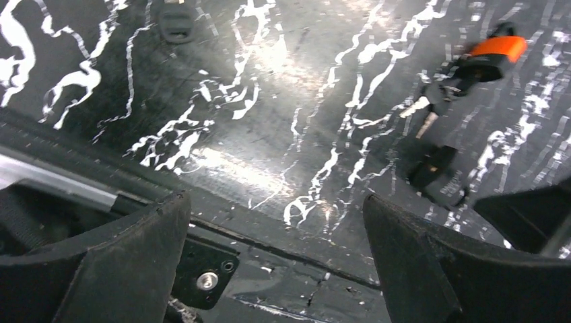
need to line the fingers up with the key at pixel (471, 66), which way, left or right?
right
Please estimate how far the key at pixel (471, 66) lies ahead of the gripper tips along its pointing axis. Report lengths in cm. Leave out the unit.
17.9
